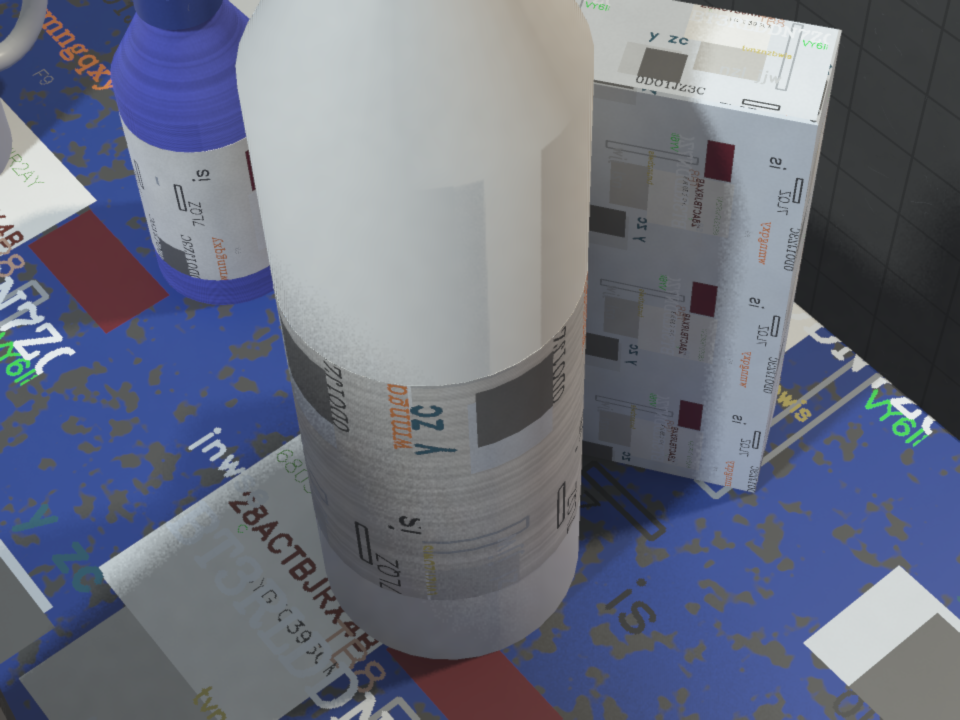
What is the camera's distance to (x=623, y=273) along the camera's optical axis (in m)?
0.577

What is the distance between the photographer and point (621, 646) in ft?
2.028

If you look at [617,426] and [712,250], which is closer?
[712,250]

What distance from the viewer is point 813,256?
44.35 inches

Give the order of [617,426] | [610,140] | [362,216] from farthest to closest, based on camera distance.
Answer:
[617,426] → [610,140] → [362,216]

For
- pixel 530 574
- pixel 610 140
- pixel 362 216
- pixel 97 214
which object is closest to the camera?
pixel 362 216

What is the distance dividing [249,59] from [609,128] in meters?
0.123

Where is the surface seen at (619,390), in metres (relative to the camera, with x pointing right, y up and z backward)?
(0.047, -0.010, -0.626)

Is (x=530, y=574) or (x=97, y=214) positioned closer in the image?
(x=530, y=574)

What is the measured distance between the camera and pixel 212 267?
0.691 m

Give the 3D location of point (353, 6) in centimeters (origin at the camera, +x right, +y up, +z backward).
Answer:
(-2.8, 7.9, -41.4)

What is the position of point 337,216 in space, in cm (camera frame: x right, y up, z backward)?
(-3.4, 3.4, -44.4)

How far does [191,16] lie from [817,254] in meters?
0.594

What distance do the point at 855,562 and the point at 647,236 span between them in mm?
152

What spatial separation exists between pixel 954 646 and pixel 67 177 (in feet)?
1.274

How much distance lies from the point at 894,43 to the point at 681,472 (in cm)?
39.1

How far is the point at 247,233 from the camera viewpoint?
0.680m

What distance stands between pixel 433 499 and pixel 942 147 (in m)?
0.526

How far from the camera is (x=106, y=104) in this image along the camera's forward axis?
2.539 feet

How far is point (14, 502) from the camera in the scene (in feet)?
2.159

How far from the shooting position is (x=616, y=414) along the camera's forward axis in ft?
2.092

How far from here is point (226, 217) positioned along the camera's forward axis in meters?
0.670

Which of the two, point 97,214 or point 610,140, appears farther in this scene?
point 97,214
